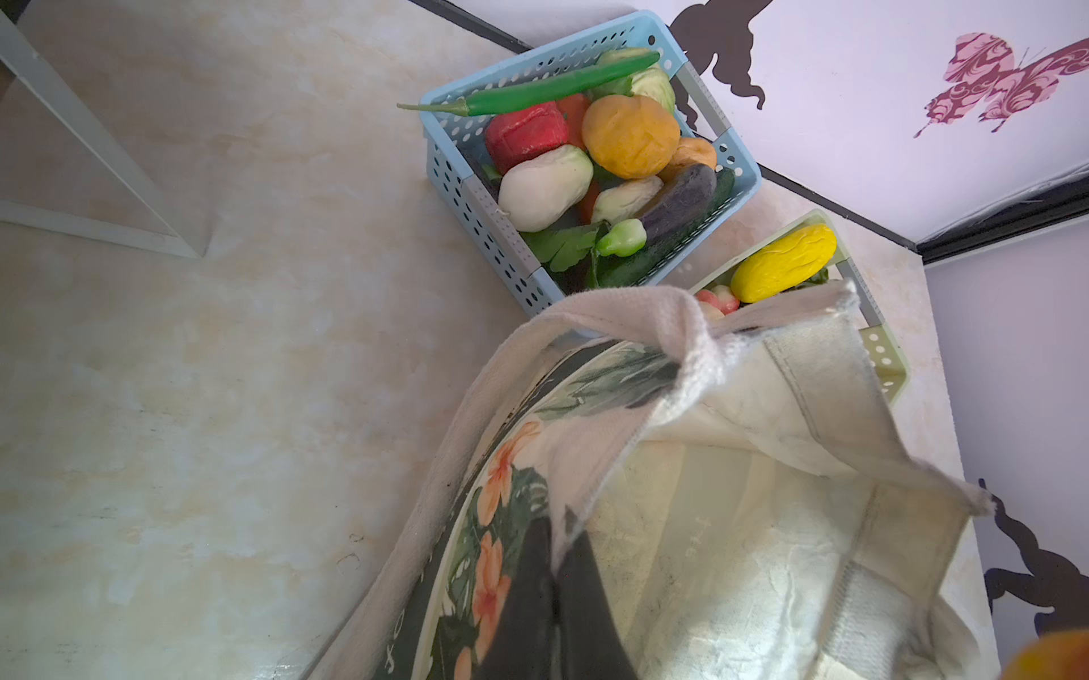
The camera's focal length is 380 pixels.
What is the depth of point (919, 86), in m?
0.47
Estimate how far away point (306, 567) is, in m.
0.25
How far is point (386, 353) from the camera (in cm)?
30.1
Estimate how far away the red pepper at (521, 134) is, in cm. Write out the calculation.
Actual size ~ 7.3 cm
Edge pixels: (488, 151), (562, 114)
Apparent size = sqrt((562 - 488)**2 + (151 - 114)**2) = 83 px
Distance from the camera = focal length * actual size / apparent size = 380 * 7.3 / 83 = 33.4 cm
